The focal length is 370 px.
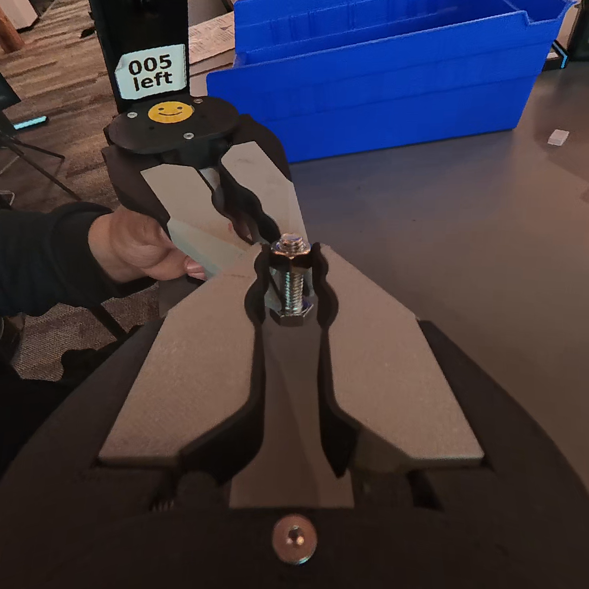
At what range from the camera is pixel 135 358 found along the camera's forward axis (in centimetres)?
8.3

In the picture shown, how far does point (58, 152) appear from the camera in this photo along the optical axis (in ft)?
7.452

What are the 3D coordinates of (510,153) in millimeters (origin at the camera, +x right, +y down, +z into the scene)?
(193, -127, 330)

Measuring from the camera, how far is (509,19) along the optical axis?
0.269m

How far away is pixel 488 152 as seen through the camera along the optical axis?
0.336 m

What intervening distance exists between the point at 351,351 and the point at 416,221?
0.240m

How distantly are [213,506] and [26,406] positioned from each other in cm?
37.1

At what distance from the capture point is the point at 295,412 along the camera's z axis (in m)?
0.222

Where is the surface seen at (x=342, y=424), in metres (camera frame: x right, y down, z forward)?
(0.009, 0.024, 0.071)

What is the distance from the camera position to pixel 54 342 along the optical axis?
1296mm

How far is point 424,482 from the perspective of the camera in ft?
0.205

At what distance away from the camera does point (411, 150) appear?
1.181 ft

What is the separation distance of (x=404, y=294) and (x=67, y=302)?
0.950 ft

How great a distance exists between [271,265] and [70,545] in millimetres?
105

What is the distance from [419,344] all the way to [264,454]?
15.2 centimetres

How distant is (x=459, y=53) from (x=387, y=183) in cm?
11.1

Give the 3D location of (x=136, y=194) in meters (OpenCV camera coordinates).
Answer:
(-0.075, -0.048, 0.176)

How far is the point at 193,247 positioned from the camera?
16.4cm
